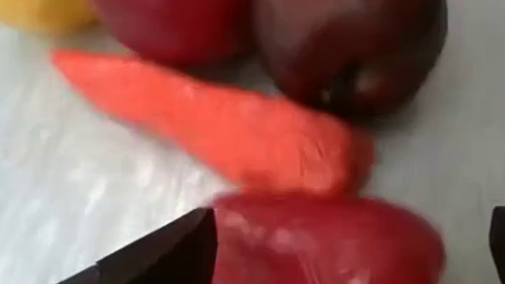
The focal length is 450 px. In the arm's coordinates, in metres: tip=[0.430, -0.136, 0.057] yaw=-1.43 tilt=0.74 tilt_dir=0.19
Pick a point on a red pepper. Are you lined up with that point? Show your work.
Red pepper: pixel (322, 280)
Going straight down, the gripper lands at: (353, 230)
Offset right in the picture ≈ -0.008 m
Offset up in the picture ≈ -0.012 m
Picture right, in the arm's axes = (cos(yaw), sin(yaw)) = (cos(-1.43), sin(-1.43)) = (0.140, -0.990)
Picture up, in the arm's axes = (-sin(yaw), cos(yaw)) = (0.990, 0.140)
Move = offset right · picture right + offset up · picture up = -0.008 · (0.140, -0.990) + (-0.012) · (0.990, 0.140) = (-0.013, 0.006) m
Goal = tip + move = (0.430, -0.136) + (-0.013, 0.006) = (0.417, -0.130) m
Length of the move = √((-0.013)² + 0.006²) = 0.014 m
Lined up (within 0.02 m)? 0.014 < 0.02, so yes
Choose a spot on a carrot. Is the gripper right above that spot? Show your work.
Carrot: pixel (217, 127)
Going straight down, the gripper lands at: (353, 230)
Offset right in the picture ≈ -0.044 m
Offset up in the picture ≈ 0.042 m
Picture right, in the arm's axes = (cos(yaw), sin(yaw)) = (cos(-1.43), sin(-1.43)) = (0.140, -0.990)
Picture up, in the arm's axes = (-sin(yaw), cos(yaw)) = (0.990, 0.140)
Move = offset right · picture right + offset up · picture up = -0.044 · (0.140, -0.990) + 0.042 · (0.990, 0.140) = (0.035, 0.049) m
Goal = tip + move = (0.430, -0.136) + (0.035, 0.049) = (0.465, -0.087) m
Length of the move = √(0.035² + 0.049²) = 0.060 m
Lined up (within 0.02 m)? 0.060 ≥ 0.02, so no
